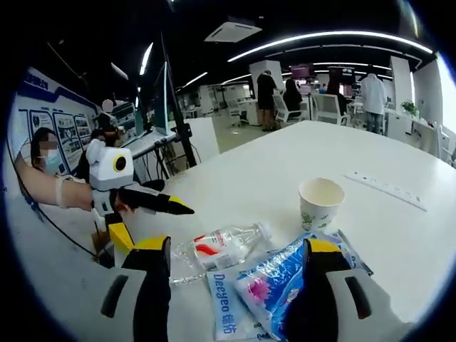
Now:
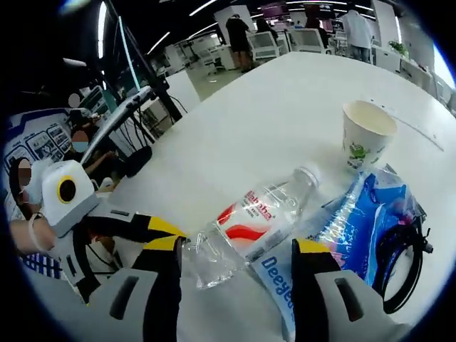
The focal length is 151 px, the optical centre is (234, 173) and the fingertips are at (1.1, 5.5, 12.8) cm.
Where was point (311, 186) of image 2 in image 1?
[260, 236]
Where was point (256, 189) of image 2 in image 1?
[222, 229]
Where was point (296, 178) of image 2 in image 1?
[253, 229]
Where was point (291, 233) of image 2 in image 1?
[239, 264]
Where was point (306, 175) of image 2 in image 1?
[259, 229]
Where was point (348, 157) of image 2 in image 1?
[300, 220]
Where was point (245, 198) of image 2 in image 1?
[214, 232]
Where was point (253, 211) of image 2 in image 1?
[215, 239]
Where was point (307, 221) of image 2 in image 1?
[254, 259]
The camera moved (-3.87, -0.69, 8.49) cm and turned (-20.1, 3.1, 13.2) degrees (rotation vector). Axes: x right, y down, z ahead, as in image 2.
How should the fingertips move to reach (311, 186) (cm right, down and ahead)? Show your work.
Match in image 1: (260, 236)
Lens distortion: small
Corrected for the turn = (260, 236) rotated by (20.1, -3.1, -13.2) degrees = (257, 174)
Parallax in x = 257 − 311 = -54 px
Pixels from centre = 257 − 234 = 23 px
Depth = (focal length × move right − pixels from centre × move ahead) / parallax = (151 × (-3.87) − 23 × 8.49) / (-54) = (-584.37 − 195.27) / (-54) = -779.64 / (-54) = 14.4 cm
Right of the camera ≈ 8.2 cm
Down from the camera ≈ 1.4 cm
Offset = (right, down, depth) − fingertips = (8.2, 1.4, 14.4) − (1.1, 5.5, 12.8) = (7.1, -4.1, 1.6) cm
Is that point where the fingertips would close? no
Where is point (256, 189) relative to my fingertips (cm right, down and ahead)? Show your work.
Match in image 1: (222, 229)
Lens distortion: small
Corrected for the turn = (222, 229) rotated by (20.1, -3.1, -13.2) degrees = (221, 176)
Parallax in x = 221 − 256 = -35 px
Pixels from centre = 221 − 234 = -13 px
Depth = (focal length × move right − pixels from centre × move ahead) / parallax = (151 × (-3.87) − (-13) × 8.49) / (-35) = (-584.37 − (-110.37)) / (-35) = -474 / (-35) = 13.5 cm
Right of the camera = (x − centre x) × depth / focal length = (256 − 234) × 13.5 / 151 = 2.0 cm
Down from the camera = (y − centre y) × depth / focal length = (189 − 173) × 13.5 / 151 = 1.4 cm
Offset = (right, down, depth) − fingertips = (2.0, 1.4, 13.5) − (1.1, 5.5, 12.8) = (0.9, -4.1, 0.7) cm
Is that point where the fingertips would close? no
